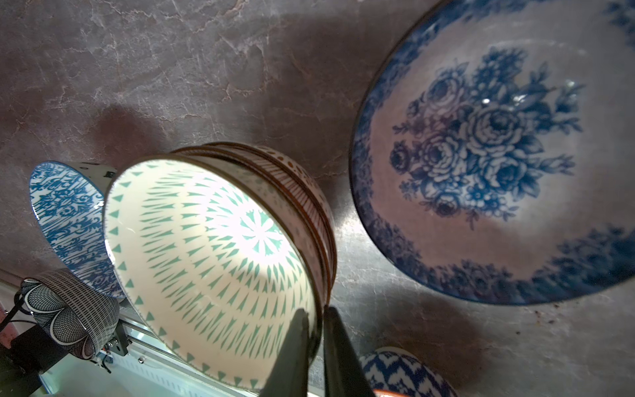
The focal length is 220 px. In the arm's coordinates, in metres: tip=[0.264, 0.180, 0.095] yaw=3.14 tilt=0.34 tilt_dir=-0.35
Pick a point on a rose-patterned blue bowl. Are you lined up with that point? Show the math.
Rose-patterned blue bowl: at (491, 151)
Going straight down, the gripper lands at: (350, 226)
Error right in the picture ≈ 0.075 m
Error up in the picture ≈ 0.059 m
Picture right, in the arm's axes = (cos(yaw), sin(yaw)) = (cos(3.14), sin(3.14)) = (-1.000, 0.002)
Picture up, in the arm's axes = (-sin(yaw), cos(yaw)) = (-0.002, -1.000)
Move = error right × picture right + error up × picture up = 0.075 × (-1.000, 0.002) + 0.059 × (-0.002, -1.000) = (-0.075, -0.059) m
New position = tip + move = (0.264, 0.180) + (-0.075, -0.059) = (0.189, 0.121) m
Length of the move = √((-0.075)² + (-0.059)²) = 0.095 m
Lined up (within 0.02 m)? 0.095 ≥ 0.02, so no
